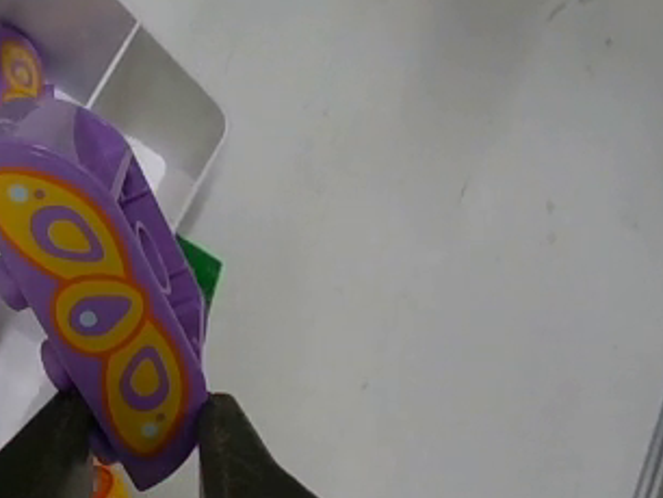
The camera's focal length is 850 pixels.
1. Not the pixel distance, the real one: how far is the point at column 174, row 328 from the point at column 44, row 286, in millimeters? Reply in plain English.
The direct distance between the point at column 174, row 328 and the point at column 44, row 286 works out to 20 mm.
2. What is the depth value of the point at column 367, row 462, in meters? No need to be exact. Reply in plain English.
The point at column 367, row 462 has a depth from the camera of 0.39 m.
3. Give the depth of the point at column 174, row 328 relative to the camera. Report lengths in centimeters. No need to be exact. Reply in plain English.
In this image, the depth of the point at column 174, row 328 is roughly 13 cm.
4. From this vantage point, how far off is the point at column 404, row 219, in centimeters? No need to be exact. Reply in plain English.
The point at column 404, row 219 is at a depth of 42 cm.
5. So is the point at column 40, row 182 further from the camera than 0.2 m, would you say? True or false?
false
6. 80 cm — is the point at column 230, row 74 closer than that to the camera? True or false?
true
